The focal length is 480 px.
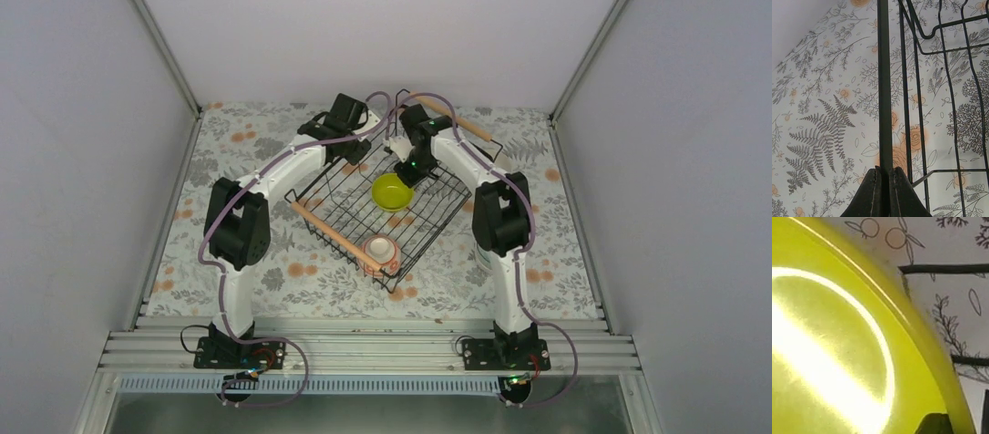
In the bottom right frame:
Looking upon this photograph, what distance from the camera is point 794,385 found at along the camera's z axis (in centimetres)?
14.3

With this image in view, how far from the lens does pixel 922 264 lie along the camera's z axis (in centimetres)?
15.4

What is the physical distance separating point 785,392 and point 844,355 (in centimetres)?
2.0

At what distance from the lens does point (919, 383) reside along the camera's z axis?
0.433ft

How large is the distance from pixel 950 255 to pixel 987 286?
0.051ft

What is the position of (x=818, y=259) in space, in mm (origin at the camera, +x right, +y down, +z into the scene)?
(-16, -18, 131)

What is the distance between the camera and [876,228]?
153mm

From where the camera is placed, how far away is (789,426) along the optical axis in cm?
14.6

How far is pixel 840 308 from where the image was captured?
137mm

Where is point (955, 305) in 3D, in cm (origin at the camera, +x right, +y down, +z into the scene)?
(2.5, -0.7, 15.6)

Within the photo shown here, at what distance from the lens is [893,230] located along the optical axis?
0.152 meters

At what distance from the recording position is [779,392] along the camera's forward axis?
145 mm

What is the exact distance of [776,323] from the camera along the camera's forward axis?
0.463ft

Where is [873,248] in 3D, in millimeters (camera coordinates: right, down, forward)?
(-2, -25, 156)

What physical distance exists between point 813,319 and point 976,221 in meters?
0.058
